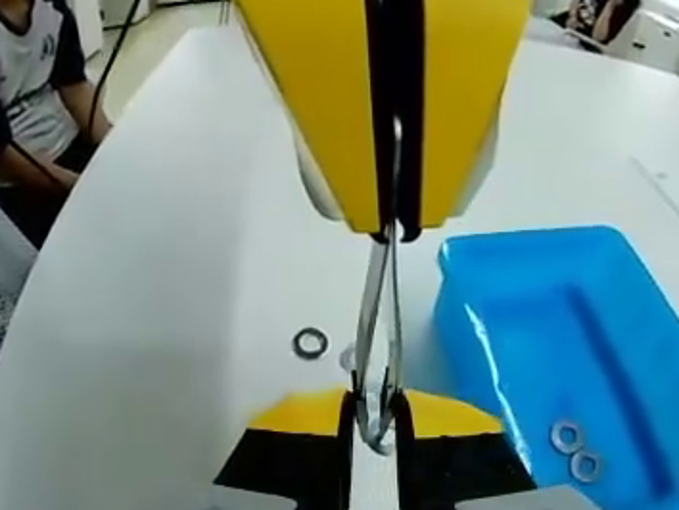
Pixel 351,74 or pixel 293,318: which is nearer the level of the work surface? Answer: Pixel 293,318
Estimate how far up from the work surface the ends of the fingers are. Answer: ~0.061 meters
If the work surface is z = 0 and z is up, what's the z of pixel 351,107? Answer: ~0.163 meters
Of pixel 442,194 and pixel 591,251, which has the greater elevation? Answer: Pixel 442,194
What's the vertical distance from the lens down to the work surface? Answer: ~0.188 meters
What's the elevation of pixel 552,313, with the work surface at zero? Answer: ~0.000 meters
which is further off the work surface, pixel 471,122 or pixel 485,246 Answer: Pixel 471,122
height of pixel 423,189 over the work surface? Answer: ~0.153 meters
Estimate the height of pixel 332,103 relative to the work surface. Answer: ~0.164 meters
